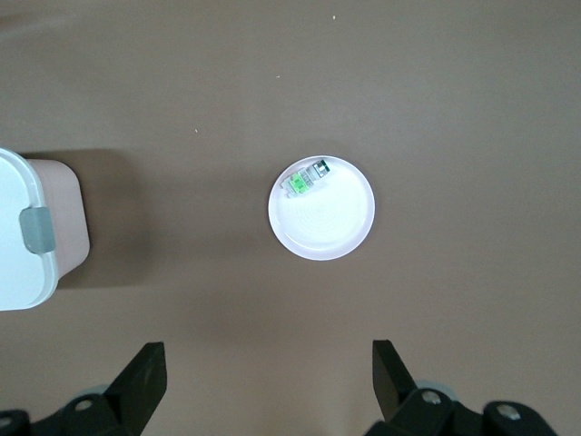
Query: For a two-finger grasp, how wide is the round pink plate?
Result: Around 7.4 inches.
Query: What's the depth to the round pink plate?
Result: Around 24.9 inches.
